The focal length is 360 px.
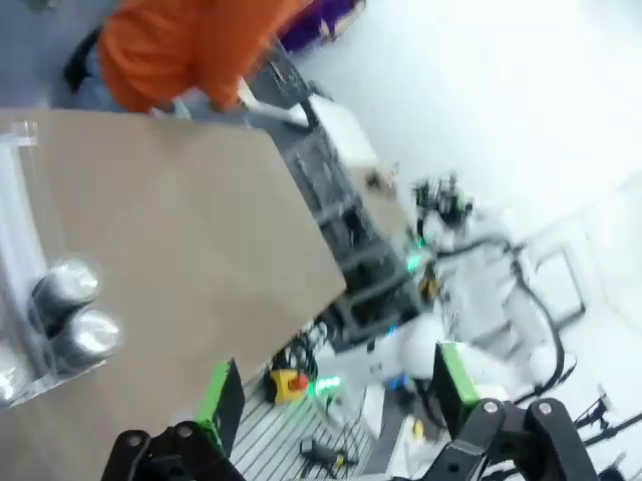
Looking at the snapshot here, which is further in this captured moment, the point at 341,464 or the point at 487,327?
the point at 487,327

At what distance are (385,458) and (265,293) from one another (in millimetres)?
852

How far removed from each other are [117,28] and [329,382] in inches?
43.48

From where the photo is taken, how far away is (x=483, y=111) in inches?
146.68

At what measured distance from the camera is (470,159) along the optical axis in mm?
3905

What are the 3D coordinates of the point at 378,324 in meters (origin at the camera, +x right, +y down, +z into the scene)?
(0.438, 0.562, 3.087)

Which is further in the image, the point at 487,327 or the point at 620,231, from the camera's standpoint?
the point at 620,231

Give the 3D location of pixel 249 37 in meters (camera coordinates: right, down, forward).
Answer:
(-0.169, -0.477, 0.667)

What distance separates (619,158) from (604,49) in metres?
1.31

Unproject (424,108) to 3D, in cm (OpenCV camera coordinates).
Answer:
(116.7, -182.1, 402.1)

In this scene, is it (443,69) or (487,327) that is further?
(443,69)

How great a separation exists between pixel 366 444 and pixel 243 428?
0.57 metres

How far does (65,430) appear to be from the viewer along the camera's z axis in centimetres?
32.8

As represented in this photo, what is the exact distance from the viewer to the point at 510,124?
361.4cm

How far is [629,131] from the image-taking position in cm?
286.4

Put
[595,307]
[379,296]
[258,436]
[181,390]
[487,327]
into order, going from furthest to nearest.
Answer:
[595,307], [379,296], [487,327], [258,436], [181,390]

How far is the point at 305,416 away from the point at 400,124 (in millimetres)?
3981

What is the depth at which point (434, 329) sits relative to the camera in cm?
94.3

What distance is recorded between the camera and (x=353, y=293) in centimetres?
309.9

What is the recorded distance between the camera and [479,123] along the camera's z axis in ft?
12.37

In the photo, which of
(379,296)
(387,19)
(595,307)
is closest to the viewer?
(379,296)

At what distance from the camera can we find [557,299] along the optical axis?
3617 mm

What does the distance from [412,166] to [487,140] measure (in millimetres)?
962
